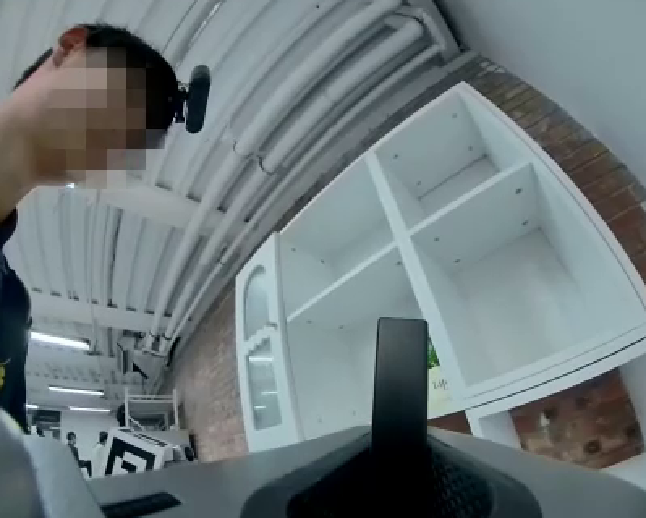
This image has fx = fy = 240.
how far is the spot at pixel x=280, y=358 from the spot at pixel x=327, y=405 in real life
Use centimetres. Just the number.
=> 18.0
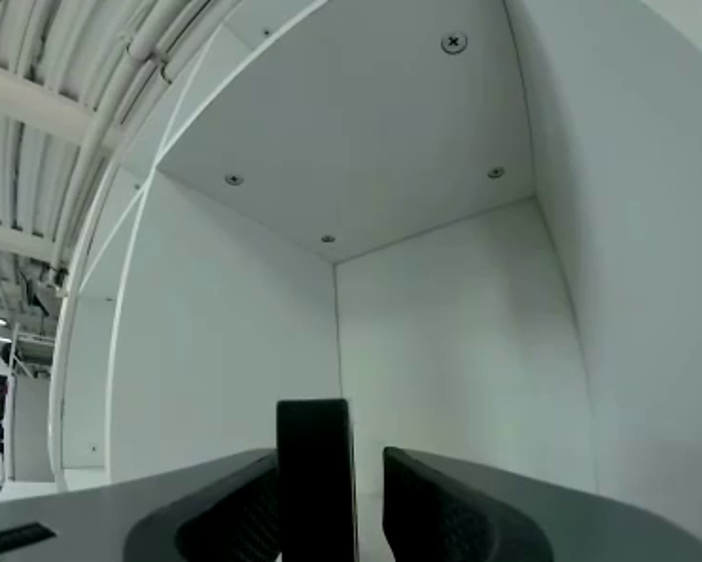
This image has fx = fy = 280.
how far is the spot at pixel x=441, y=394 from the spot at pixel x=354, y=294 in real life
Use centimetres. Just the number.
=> 15.8
